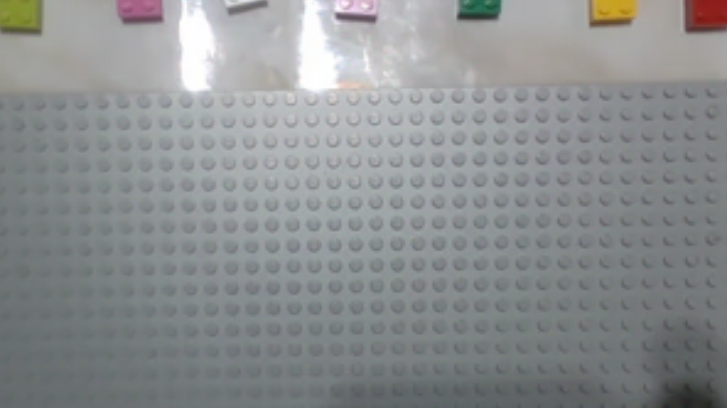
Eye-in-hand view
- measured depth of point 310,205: 16.6 inches.
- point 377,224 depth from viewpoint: 16.6 inches.
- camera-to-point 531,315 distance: 16.6 inches.
